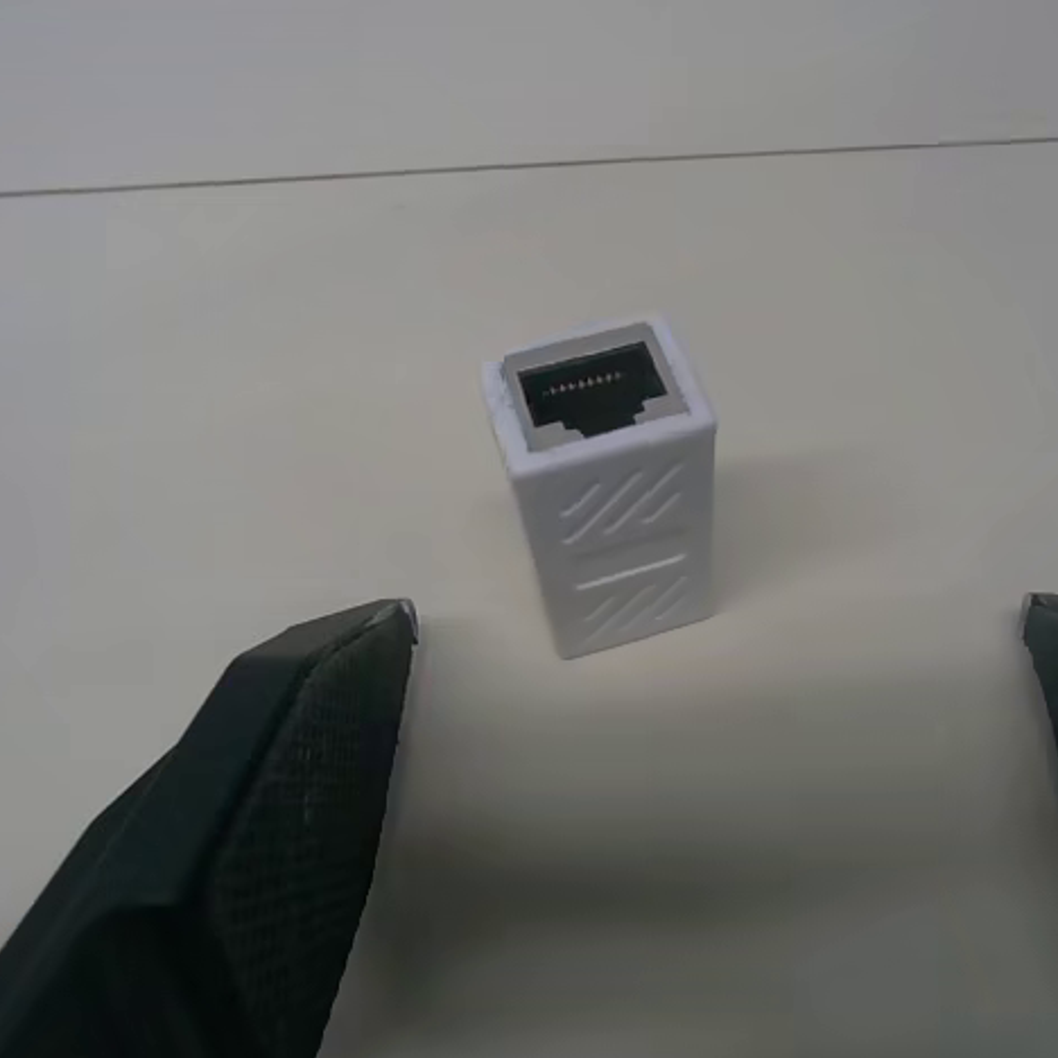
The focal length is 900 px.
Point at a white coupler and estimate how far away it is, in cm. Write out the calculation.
Location: (600, 489)
Endpoints: (519, 511), (713, 456)
Size in pixels = √((713 - 519)² + (511 - 456)²) = 202 px
Physical size ≈ 2.0 cm
Distance from the camera = focal length × physical size / size in pixels = 900 × 2.0 / 202 = 8.9 cm
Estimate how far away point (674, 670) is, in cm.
10.7
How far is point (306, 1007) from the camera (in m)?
0.068
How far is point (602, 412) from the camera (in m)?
0.093
